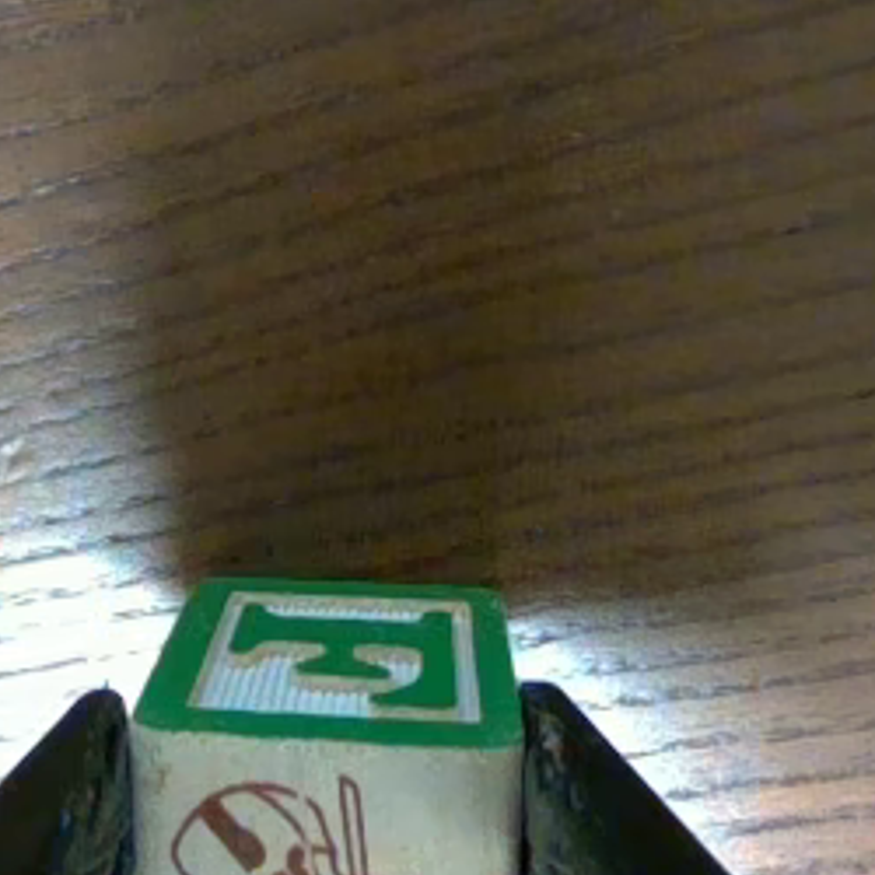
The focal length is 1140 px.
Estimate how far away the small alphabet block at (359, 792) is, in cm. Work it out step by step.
Actual size ≈ 2.8 cm
Endpoints: (134, 792), (519, 792)
Size in the image = 519 - 134 = 385 px
Distance from the camera = focal length * actual size / size in the image = 1140 * 2.8 / 385 = 8.3 cm
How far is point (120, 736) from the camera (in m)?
0.087
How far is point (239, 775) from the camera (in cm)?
8.3
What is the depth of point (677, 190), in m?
0.102
